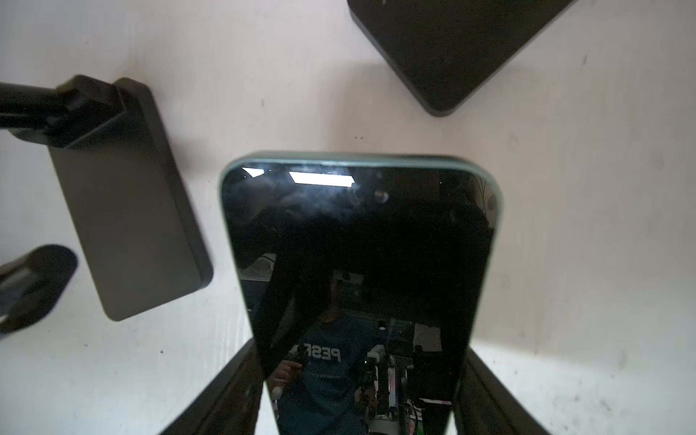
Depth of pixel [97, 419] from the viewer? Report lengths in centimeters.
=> Around 16.7 centimeters.
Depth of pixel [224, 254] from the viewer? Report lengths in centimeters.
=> Around 13.9 centimeters.
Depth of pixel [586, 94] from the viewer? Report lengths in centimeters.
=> Around 9.7 centimeters.
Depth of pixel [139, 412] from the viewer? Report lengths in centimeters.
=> Around 16.0 centimeters.
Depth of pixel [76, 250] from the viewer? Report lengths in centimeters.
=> Around 16.1 centimeters.
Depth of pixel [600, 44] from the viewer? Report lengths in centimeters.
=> Around 9.4 centimeters.
